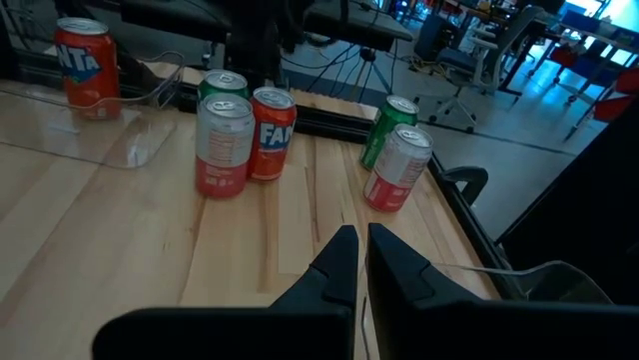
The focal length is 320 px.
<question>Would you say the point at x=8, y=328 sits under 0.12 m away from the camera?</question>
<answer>Nope</answer>
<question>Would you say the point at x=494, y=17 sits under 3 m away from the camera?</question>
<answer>Nope</answer>
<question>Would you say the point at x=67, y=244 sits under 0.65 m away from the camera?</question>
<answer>Yep</answer>
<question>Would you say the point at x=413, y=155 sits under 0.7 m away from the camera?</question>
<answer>Yep</answer>
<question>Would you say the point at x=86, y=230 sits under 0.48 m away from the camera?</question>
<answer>Yep</answer>
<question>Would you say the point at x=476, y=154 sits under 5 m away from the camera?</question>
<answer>Yep</answer>
